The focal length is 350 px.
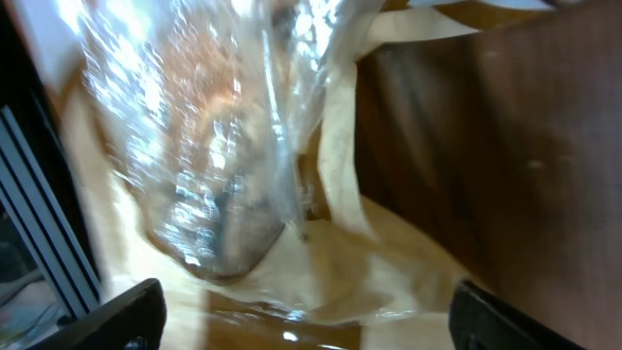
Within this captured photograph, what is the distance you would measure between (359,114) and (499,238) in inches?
2.38

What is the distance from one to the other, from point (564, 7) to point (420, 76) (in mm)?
38

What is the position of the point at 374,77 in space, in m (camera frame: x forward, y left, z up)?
(0.111, -0.021, 0.031)

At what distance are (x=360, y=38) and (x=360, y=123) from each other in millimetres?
28

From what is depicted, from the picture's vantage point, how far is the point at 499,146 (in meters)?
0.102

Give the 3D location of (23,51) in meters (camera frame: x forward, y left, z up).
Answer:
(0.165, 0.142, 0.061)

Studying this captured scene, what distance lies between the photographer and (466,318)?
8.6 centimetres

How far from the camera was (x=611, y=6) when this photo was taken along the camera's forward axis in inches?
3.22

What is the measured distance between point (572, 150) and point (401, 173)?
48 millimetres

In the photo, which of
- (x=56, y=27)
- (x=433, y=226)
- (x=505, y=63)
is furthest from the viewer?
(x=56, y=27)

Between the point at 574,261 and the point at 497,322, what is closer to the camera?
the point at 497,322

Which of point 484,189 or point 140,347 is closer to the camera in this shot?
point 140,347

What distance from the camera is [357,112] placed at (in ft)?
0.385

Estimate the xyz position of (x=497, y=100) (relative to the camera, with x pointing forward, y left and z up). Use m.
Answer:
(0.099, -0.053, 0.021)

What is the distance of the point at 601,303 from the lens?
10.4cm

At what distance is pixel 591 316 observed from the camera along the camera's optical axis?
107mm

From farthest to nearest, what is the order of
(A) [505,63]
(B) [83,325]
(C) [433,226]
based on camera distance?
(C) [433,226], (A) [505,63], (B) [83,325]

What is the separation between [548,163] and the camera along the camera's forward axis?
0.098 meters

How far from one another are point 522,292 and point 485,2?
0.296 ft

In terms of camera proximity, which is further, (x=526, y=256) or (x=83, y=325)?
(x=526, y=256)

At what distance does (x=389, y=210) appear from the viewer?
124 millimetres

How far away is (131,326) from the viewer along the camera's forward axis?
0.077m
